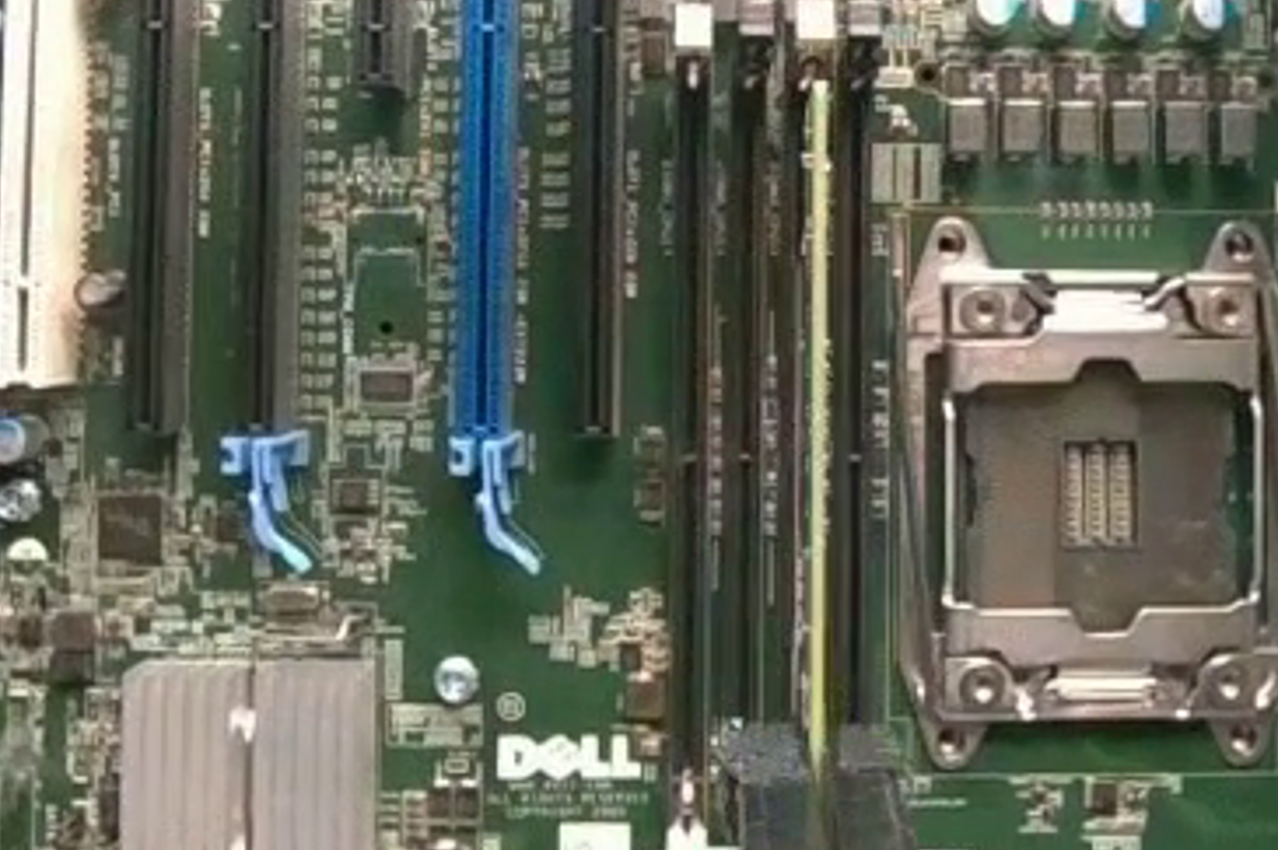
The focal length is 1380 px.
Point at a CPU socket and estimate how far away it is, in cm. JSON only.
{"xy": [1087, 470], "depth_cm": 26.2}
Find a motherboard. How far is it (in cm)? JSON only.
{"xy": [383, 260], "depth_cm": 26.3}
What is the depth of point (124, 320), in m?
0.260
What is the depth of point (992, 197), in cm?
26.6
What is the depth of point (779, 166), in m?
0.263
